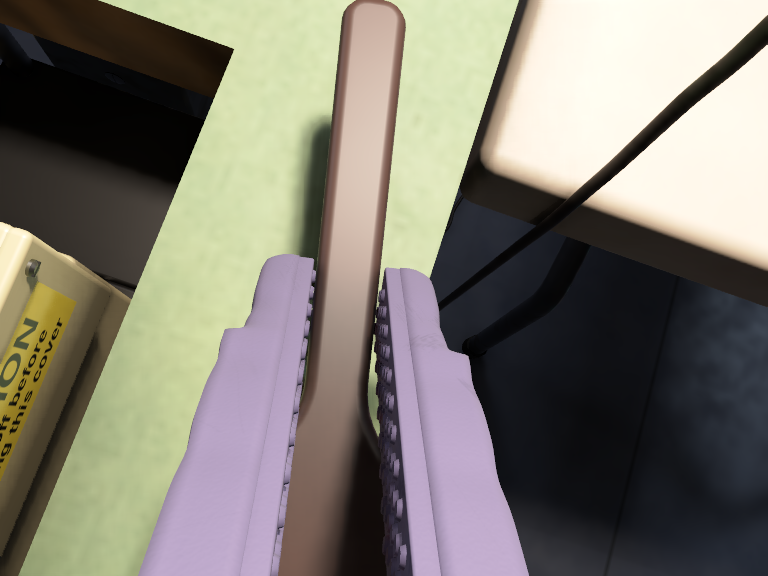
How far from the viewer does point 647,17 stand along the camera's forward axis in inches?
10.94

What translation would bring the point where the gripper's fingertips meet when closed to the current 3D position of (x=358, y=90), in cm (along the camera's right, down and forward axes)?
(0.3, -4.8, 0.3)

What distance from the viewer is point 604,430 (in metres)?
0.99

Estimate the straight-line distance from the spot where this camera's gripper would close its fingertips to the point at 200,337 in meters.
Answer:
0.06

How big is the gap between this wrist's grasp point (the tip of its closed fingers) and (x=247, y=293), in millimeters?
53

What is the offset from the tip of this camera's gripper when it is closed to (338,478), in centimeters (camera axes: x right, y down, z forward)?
(-0.1, 3.9, -1.3)

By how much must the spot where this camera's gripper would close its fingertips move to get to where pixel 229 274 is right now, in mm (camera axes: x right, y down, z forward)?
(-36, -5, 44)

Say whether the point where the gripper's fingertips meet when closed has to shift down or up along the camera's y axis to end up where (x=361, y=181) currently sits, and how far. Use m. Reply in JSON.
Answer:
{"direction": "up", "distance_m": 0.026}

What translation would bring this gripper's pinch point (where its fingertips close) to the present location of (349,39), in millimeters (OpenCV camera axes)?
(1, -61, 5)

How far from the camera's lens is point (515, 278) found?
3.339ft

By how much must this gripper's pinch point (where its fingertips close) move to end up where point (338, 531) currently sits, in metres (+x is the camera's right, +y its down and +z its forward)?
(-0.001, 0.050, -0.015)

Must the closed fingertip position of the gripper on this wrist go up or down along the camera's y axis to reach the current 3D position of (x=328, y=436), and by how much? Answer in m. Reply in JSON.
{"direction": "down", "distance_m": 0.031}

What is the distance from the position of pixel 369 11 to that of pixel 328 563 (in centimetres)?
12.7

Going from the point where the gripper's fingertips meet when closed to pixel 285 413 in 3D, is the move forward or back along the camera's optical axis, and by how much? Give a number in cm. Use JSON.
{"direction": "back", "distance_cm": 6.0}

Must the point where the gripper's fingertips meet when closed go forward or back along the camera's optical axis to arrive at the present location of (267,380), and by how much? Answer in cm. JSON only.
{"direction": "back", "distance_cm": 5.5}

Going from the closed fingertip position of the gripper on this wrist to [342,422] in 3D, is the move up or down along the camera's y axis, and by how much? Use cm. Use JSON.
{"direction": "down", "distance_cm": 2.8}

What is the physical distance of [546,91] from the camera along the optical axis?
0.27m

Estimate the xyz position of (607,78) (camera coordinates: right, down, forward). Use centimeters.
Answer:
(8.4, -7.9, 27.1)
